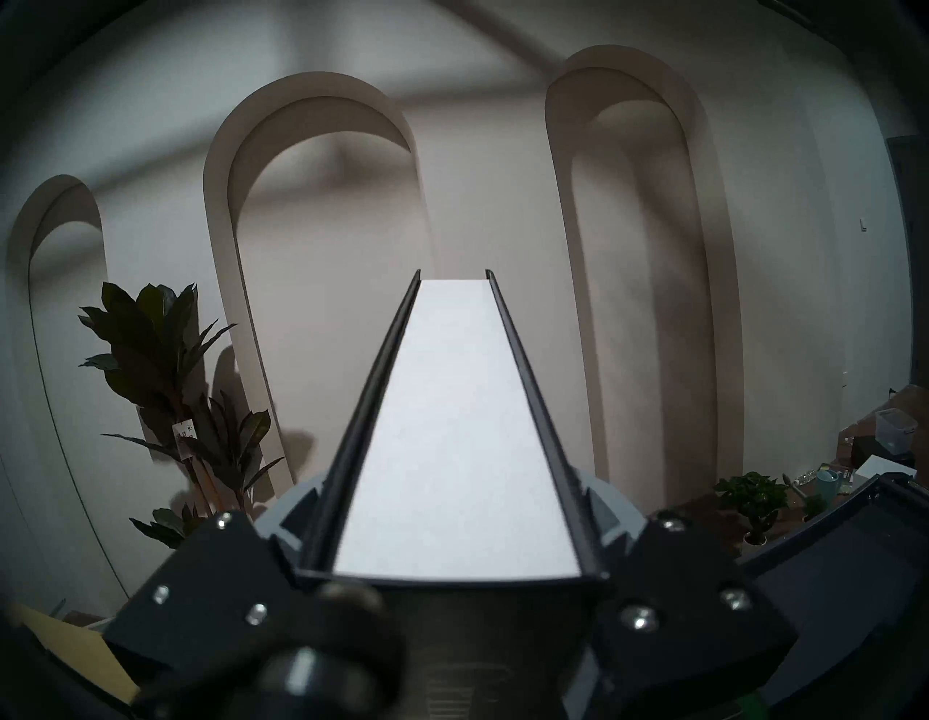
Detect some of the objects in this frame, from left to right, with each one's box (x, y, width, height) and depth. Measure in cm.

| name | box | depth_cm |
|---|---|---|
| tall dark green plant | [79, 282, 155, 216] | 95.6 |
| green potted plant | [79, 282, 204, 266] | 95.6 |
| white paper | [172, 420, 24, 40] | 109.7 |
| tall dark green plant | [180, 392, 104, 116] | 121.0 |
| green potted plant | [714, 472, 73, 83] | 127.0 |

